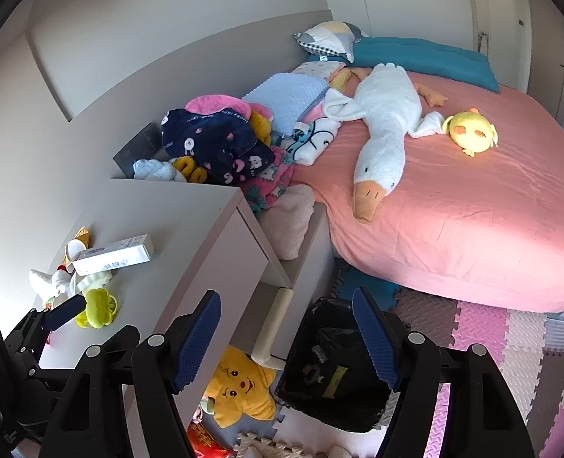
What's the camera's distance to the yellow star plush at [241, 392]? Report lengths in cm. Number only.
69.5
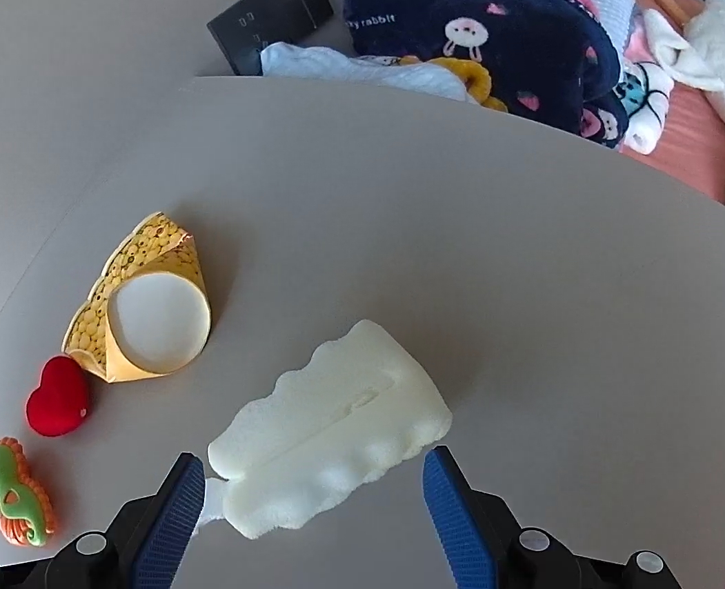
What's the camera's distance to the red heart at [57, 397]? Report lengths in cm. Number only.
17.9
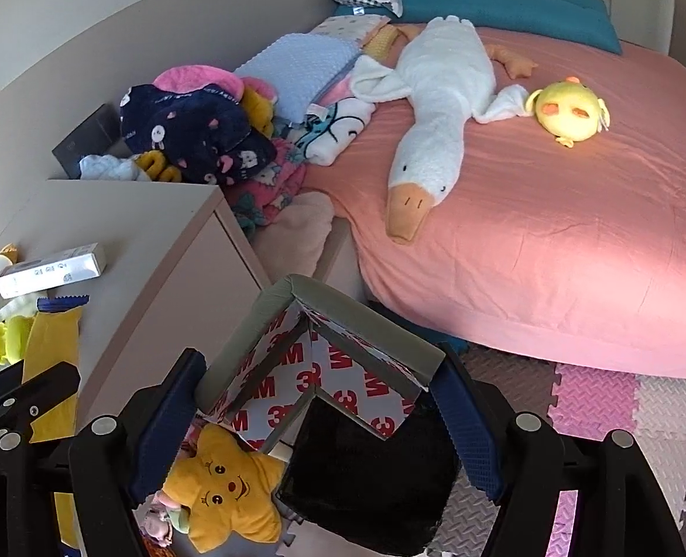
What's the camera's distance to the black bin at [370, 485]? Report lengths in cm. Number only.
76.3
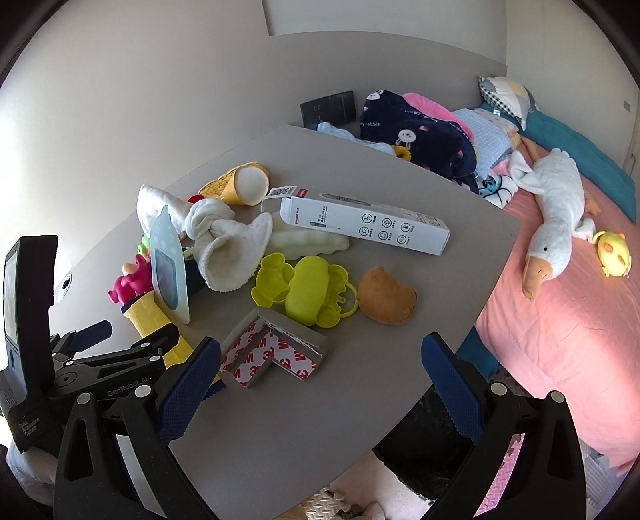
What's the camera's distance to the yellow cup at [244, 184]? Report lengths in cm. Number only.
27.9
